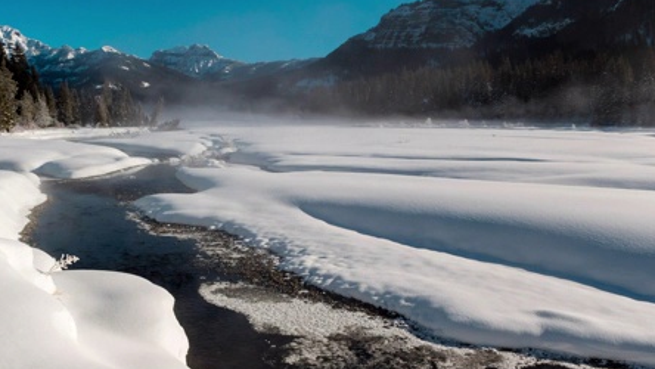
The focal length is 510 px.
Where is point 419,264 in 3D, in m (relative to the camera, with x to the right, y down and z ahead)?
(2.64, 2.30, 14.40)

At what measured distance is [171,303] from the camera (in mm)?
11961

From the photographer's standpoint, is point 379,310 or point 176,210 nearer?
point 379,310

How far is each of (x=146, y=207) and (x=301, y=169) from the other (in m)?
11.4

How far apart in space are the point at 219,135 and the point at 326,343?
71017mm

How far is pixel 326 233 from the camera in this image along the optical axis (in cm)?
1773

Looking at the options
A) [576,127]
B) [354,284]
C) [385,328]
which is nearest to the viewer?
[385,328]

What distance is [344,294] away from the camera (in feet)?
42.9

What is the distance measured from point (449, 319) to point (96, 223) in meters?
16.1

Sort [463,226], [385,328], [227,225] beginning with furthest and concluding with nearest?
[227,225]
[463,226]
[385,328]

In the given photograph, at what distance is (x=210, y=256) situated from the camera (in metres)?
16.6

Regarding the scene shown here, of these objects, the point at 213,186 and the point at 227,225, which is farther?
the point at 213,186

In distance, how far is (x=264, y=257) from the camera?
16.1 meters

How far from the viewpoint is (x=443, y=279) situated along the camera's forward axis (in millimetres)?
13194

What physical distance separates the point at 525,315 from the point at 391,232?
7.09 m

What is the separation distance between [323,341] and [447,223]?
25.5 feet

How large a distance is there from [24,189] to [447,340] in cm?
2449

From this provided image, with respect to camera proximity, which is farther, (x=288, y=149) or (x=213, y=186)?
(x=288, y=149)

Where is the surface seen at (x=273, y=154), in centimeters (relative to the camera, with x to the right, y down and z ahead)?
(-434, -243, 4185)

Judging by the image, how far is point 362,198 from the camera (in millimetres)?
20778

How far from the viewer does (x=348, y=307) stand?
12391mm

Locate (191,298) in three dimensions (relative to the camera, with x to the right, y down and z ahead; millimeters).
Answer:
(-3493, 2942, 13162)

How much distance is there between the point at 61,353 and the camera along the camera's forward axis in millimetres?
6591
